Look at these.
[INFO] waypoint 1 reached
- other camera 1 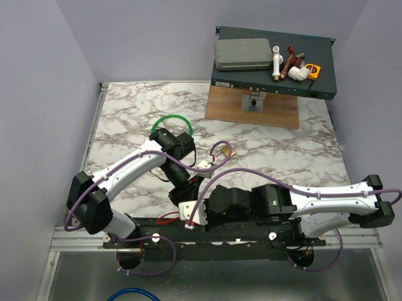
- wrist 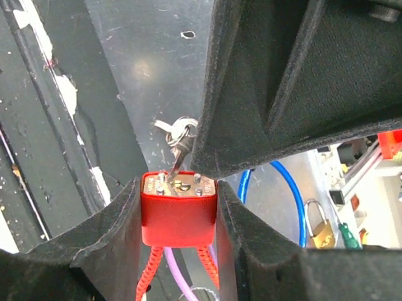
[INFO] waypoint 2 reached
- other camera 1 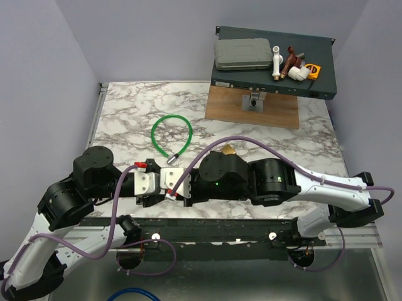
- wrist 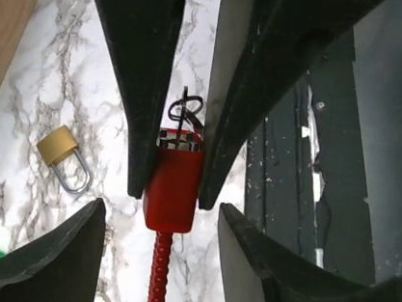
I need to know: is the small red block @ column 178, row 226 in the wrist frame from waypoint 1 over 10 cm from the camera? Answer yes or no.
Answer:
Yes.
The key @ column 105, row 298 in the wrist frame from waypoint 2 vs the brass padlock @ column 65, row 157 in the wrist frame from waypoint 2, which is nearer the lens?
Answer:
key
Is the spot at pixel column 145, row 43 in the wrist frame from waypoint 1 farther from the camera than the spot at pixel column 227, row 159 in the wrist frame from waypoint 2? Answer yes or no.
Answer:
Yes.
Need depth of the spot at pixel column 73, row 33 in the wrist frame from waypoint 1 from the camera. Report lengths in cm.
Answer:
32.5
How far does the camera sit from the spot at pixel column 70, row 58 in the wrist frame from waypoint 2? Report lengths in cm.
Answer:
65.1
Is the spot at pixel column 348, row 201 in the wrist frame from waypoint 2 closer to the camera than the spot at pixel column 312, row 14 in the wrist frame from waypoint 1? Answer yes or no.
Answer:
No.
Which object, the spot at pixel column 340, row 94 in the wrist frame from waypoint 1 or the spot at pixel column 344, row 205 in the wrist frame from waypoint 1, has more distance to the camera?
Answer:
spot at pixel column 344, row 205 in the wrist frame from waypoint 1
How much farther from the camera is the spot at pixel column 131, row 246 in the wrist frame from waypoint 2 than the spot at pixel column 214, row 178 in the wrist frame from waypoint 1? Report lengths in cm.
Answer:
37.4
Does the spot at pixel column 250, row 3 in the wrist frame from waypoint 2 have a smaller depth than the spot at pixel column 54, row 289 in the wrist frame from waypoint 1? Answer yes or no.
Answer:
No.
